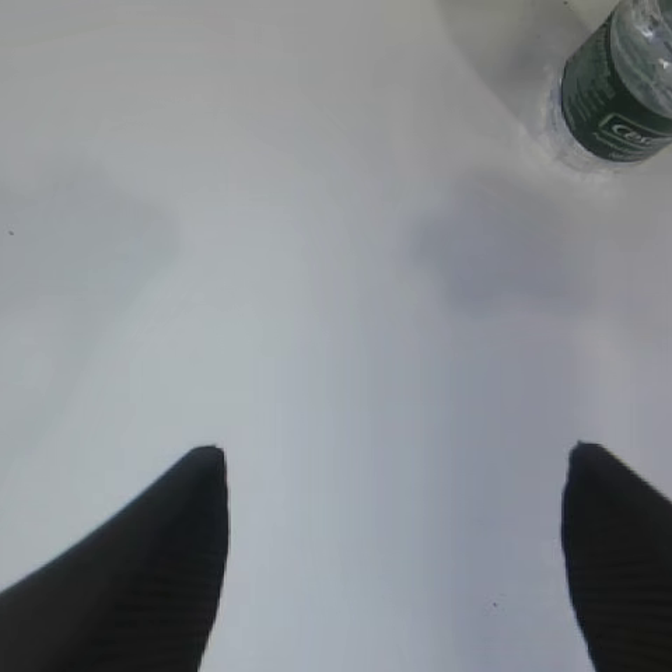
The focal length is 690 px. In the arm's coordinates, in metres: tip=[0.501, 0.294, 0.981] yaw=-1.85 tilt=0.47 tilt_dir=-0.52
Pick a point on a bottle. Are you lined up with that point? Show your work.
Bottle: at (668, 63)
Spot straight below the gripper: (336, 417)
Gap right in the image ≈ 0.111 m
Gap up in the image ≈ 0.133 m
Image right, in the arm's axes = (cos(yaw), sin(yaw)) = (cos(-1.85), sin(-1.85)) = (-0.276, -0.961)
Image up, in the arm's axes = (-sin(yaw), cos(yaw)) = (0.961, -0.276)
Move = gap right × image right + gap up × image up = 0.111 × (-0.276, -0.961) + 0.133 × (0.961, -0.276) = (0.097, -0.143) m
Goal = tip + move = (0.501, 0.294) + (0.097, -0.143) = (0.598, 0.151) m
Length of the move = √(0.097² + (-0.143)²) = 0.173 m
Lined up (within 0.02 m)? 0.173 ≥ 0.02, so no
